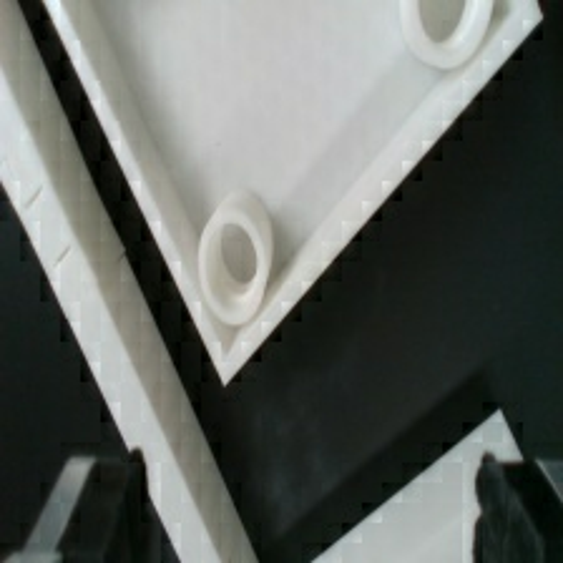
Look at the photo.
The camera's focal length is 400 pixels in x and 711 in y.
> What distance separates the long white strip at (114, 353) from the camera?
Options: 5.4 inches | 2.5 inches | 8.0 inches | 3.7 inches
8.0 inches
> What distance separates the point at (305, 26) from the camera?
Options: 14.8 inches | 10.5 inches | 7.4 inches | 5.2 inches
7.4 inches
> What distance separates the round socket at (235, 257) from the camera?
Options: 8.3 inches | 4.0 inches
8.3 inches
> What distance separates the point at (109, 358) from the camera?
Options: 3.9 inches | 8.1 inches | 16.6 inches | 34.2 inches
8.1 inches
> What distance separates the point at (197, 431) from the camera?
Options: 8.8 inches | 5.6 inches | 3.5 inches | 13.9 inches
8.8 inches
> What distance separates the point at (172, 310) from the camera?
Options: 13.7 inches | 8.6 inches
8.6 inches
